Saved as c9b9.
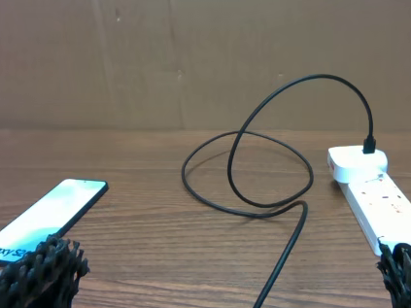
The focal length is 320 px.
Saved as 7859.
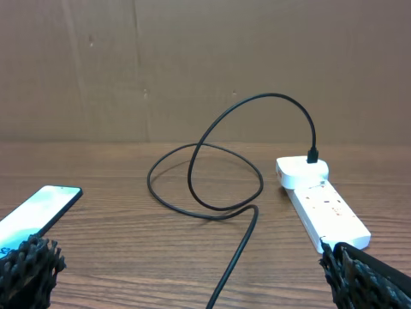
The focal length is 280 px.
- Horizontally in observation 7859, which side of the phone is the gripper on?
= right
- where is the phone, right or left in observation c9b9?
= left
